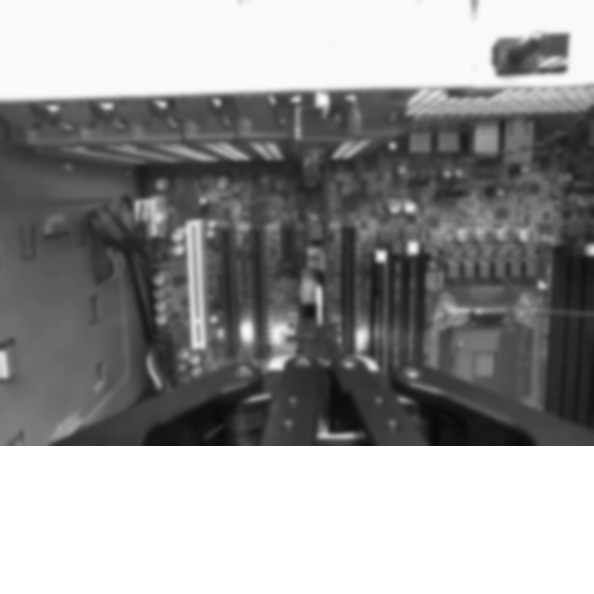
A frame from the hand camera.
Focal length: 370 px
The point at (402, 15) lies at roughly 0.092 meters from the camera.
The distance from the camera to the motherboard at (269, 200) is 0.246 meters.
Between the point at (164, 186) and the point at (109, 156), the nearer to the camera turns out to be the point at (109, 156).
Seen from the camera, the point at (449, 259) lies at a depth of 0.248 meters.
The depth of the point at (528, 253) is 0.246 meters.
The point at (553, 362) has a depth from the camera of 0.252 meters.
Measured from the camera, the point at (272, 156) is 0.215 meters away.
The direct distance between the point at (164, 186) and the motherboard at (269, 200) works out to 0.072 meters.
